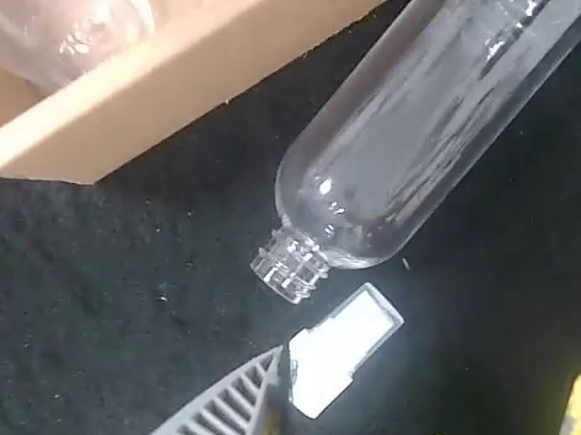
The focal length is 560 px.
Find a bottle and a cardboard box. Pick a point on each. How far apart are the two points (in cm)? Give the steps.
Bottle: pixel (458, 64), depth ≈ 14.9 cm
Cardboard box: pixel (218, 44), depth ≈ 12.9 cm
Difference in the image plane ≈ 5.9 cm
Depth difference = 14.9 − 12.9 = 2.0 cm
Total distance = √(difference in the image plane² + depth difference²) = √(5.9² + 2.0²) = 6.2 cm
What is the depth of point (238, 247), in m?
0.183
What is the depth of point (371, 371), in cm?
18.5
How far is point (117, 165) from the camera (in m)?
0.175
